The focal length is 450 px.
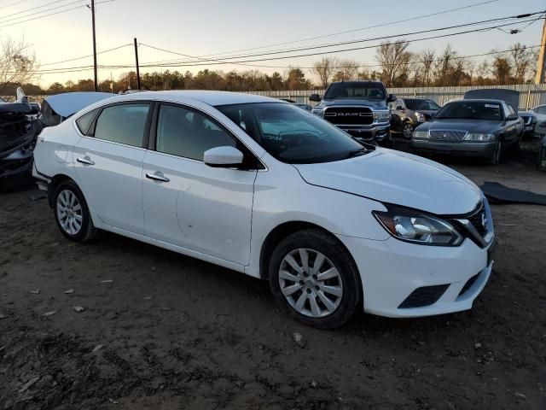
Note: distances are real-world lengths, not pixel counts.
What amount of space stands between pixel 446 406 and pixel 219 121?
8.40 ft

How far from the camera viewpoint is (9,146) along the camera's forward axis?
25.6ft

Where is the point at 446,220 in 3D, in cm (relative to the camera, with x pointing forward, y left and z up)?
(293, -113, -10)

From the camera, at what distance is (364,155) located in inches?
152

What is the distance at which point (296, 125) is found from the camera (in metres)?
4.08

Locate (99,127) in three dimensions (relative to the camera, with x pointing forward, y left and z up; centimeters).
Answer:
(459, 178, 79)

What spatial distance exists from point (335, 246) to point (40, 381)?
2.00m

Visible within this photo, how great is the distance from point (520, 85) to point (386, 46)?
2989 centimetres

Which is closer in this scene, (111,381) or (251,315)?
(111,381)

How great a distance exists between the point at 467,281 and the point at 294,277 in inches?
46.5

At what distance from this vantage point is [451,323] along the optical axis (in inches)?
132

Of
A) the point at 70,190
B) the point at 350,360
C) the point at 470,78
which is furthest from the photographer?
the point at 470,78

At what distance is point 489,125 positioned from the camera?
1039cm

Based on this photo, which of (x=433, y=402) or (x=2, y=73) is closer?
(x=433, y=402)

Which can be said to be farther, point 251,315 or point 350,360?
point 251,315

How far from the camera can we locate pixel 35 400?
252cm

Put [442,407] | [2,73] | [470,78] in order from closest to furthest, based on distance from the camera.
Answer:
[442,407] < [2,73] < [470,78]

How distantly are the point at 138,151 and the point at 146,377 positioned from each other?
210 centimetres

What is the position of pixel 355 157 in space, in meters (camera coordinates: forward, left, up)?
(3.75, -0.69, 0.40)

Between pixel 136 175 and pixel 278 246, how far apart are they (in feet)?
5.19

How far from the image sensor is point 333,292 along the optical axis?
3104 millimetres

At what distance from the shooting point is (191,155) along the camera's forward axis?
3.76m

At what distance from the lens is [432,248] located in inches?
112
